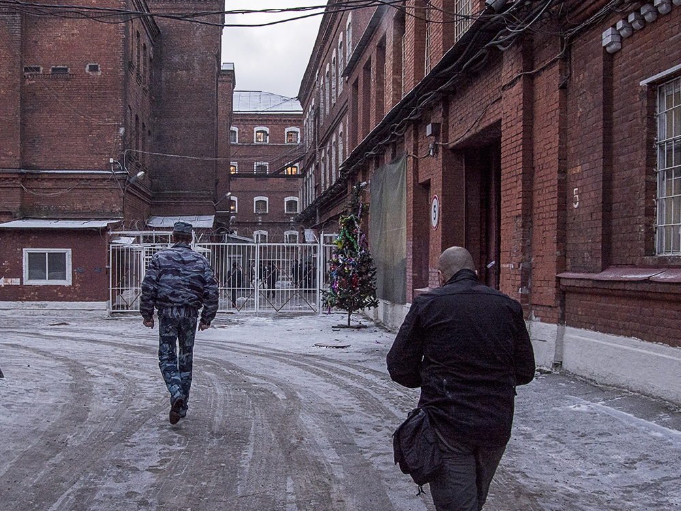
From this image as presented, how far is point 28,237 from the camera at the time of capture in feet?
71.4

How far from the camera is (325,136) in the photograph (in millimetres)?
34455

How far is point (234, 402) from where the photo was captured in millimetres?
7644

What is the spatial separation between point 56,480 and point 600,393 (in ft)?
18.5

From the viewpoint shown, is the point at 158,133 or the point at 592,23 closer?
the point at 592,23

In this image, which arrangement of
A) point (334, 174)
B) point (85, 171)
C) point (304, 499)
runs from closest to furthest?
point (304, 499)
point (85, 171)
point (334, 174)

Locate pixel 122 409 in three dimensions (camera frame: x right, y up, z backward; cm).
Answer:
(-235, -166, -709)

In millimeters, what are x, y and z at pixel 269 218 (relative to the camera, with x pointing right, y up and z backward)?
(-6188, 3191, -58370)

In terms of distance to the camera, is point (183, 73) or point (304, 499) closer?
point (304, 499)

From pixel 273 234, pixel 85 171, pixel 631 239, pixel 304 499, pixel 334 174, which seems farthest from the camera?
pixel 273 234

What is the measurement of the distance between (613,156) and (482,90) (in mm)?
3861

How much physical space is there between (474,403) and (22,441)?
4465 millimetres

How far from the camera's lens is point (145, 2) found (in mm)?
31363

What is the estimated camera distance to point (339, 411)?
7414 millimetres

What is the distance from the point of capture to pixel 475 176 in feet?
45.1

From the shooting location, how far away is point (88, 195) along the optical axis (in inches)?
1003

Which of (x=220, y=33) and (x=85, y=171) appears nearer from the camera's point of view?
(x=85, y=171)

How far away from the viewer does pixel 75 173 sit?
2521 centimetres

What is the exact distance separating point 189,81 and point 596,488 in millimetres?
33069

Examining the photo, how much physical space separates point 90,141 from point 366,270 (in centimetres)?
1409

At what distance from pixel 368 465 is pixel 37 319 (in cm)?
1735

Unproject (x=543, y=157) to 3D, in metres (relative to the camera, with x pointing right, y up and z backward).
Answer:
(2.72, 1.31, -9.61)

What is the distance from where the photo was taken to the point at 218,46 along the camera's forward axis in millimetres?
35396
